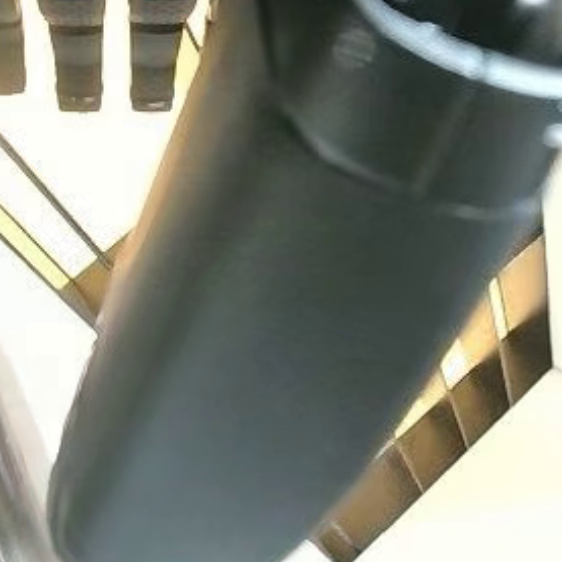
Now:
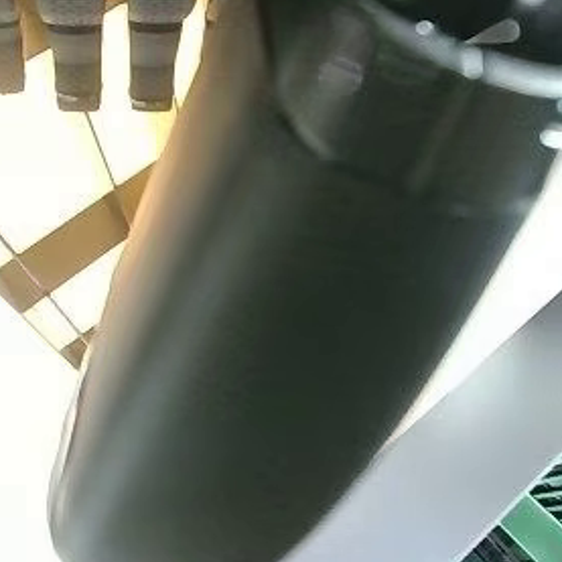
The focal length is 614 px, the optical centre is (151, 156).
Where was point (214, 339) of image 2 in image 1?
moved
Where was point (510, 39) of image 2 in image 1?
on the gripper
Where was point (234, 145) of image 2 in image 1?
on the gripper
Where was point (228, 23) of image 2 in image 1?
on the gripper
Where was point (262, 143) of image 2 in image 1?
on the gripper
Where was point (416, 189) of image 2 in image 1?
on the gripper
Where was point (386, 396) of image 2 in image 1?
on the gripper
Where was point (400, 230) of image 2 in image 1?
on the gripper
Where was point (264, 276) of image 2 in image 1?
on the gripper
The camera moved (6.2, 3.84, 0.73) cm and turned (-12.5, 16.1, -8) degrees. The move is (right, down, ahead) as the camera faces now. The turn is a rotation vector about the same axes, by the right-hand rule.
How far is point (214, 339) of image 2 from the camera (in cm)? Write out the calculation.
Same point in image 1: it moved, so can't triangulate
Depth by eye ≈ 7.2 cm
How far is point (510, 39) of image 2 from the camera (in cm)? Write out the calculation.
Same point in image 1: it moves with the camera, so can't triangulate
Depth by eye ≈ 5.8 cm
